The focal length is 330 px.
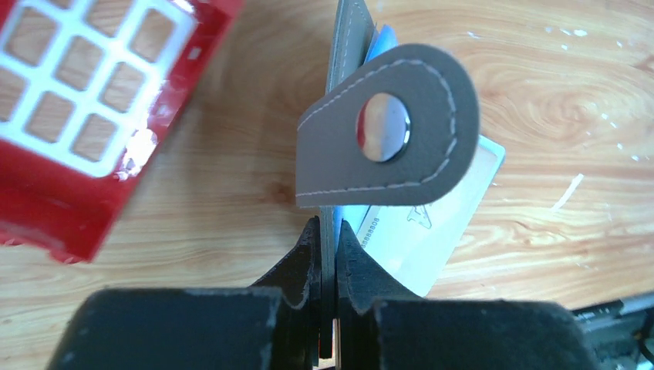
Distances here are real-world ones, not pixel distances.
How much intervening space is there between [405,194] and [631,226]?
328mm

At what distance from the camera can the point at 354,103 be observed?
2.83 inches

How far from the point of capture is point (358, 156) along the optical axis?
7.3 cm

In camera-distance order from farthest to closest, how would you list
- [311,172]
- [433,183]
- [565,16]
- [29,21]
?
[565,16] → [29,21] → [311,172] → [433,183]

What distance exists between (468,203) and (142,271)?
6.04 inches

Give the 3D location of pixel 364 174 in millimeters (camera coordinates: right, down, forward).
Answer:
(7, -3, 72)

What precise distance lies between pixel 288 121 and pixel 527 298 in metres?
0.238

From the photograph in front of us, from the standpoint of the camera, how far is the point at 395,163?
0.066 meters

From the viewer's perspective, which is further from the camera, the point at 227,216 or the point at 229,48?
the point at 227,216

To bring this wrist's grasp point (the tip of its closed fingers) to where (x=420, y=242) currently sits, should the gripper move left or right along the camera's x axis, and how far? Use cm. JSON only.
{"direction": "right", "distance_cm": 4.5}

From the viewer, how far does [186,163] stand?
13.9cm

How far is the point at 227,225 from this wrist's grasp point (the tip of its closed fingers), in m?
0.048

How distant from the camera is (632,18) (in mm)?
205

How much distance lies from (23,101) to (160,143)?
43mm

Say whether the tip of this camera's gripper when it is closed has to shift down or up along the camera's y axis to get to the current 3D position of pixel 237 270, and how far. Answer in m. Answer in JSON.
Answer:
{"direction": "down", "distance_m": 0.023}

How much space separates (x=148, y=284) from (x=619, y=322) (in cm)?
42.8

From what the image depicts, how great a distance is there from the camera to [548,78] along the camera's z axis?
0.197 m

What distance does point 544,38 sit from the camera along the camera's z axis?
18.6 cm

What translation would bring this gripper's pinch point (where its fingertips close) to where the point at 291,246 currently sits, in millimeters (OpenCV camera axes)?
(-20, 12, 21)

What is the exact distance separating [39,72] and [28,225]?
0.168 feet

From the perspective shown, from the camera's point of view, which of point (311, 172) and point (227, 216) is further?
point (227, 216)

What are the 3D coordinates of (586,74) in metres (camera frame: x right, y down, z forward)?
(0.159, -0.072, 0.207)

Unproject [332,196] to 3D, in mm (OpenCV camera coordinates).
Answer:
(0, 2, 80)

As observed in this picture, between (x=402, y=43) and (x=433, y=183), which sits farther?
(x=402, y=43)

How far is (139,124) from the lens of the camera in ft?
0.416

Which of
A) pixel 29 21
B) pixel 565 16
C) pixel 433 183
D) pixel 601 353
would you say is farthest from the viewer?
pixel 601 353

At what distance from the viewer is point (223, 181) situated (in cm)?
14.7
